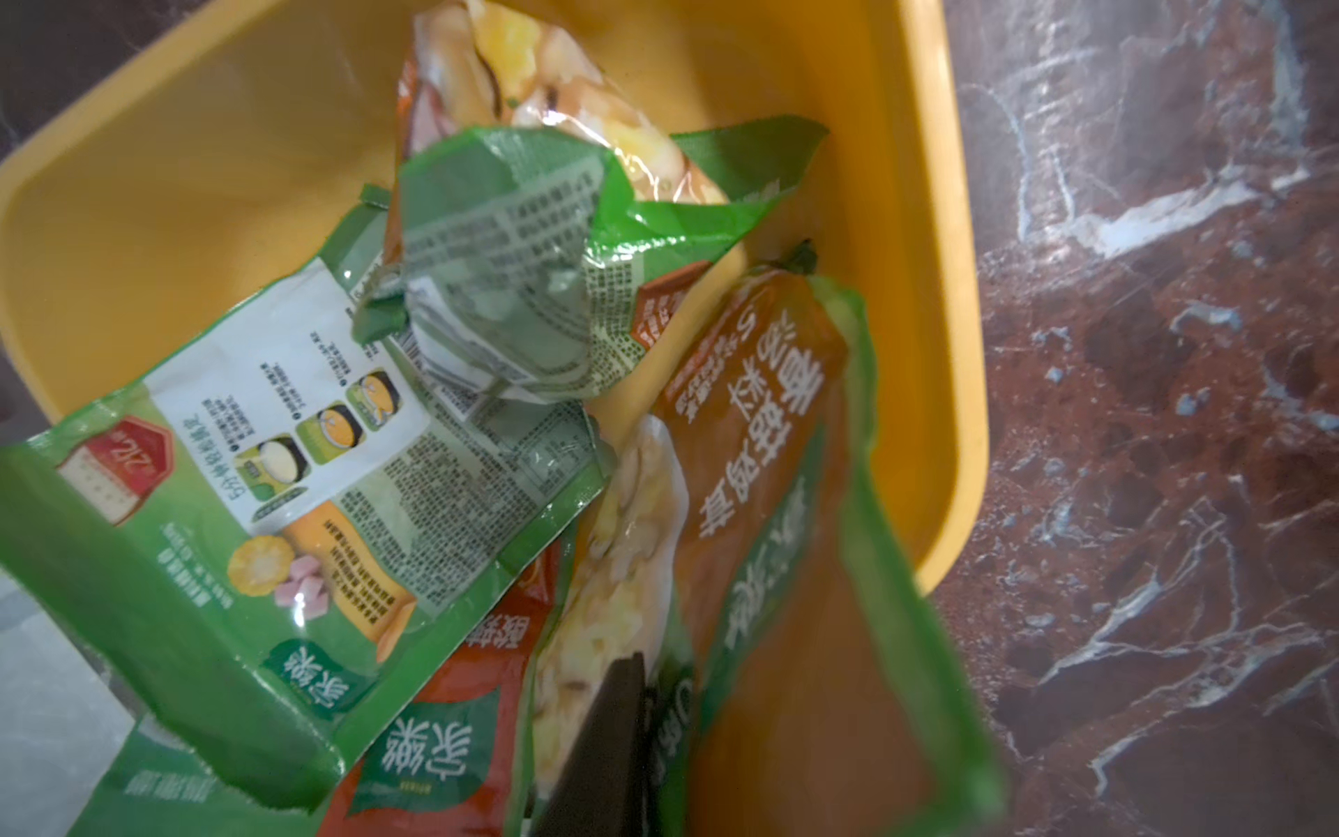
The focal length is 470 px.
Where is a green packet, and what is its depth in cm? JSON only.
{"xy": [267, 524], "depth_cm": 14.2}
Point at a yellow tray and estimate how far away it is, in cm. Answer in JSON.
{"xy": [192, 178], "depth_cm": 13.0}
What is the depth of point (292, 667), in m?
0.137
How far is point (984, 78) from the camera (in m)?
0.123
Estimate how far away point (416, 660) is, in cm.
14.4
